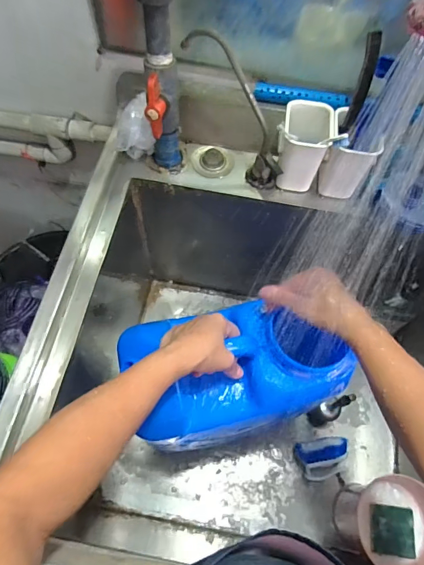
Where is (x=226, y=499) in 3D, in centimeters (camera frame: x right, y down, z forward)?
(3.0, 44.4, 79.8)

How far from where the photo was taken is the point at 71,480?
33.0 cm

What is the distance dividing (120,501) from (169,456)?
0.404 feet

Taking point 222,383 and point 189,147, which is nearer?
point 222,383

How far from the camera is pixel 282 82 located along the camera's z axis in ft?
2.178

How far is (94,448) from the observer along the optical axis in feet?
1.143

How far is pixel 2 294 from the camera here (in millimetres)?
1001

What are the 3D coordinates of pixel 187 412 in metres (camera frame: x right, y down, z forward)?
(-0.033, 0.173, 0.521)

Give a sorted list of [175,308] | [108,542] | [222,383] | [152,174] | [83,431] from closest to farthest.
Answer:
[83,431]
[222,383]
[152,174]
[108,542]
[175,308]

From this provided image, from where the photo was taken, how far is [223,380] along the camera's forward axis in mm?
535

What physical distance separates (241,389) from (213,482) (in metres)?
0.388

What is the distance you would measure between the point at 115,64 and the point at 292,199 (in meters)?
0.397

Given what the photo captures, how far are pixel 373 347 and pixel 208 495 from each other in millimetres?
556

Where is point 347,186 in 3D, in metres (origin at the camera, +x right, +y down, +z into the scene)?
(0.225, -0.159, 0.646)

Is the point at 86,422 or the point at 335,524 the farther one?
the point at 335,524

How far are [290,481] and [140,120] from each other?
75.1 cm

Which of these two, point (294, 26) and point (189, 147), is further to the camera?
point (189, 147)

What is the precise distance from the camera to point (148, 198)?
106.0 cm

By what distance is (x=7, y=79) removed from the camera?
768 millimetres

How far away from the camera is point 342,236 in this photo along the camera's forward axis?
2.367ft

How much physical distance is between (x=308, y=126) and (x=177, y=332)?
37.3 cm

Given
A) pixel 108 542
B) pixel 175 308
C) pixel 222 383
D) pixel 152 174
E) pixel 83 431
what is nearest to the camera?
pixel 83 431

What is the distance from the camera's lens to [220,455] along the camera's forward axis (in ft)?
2.736
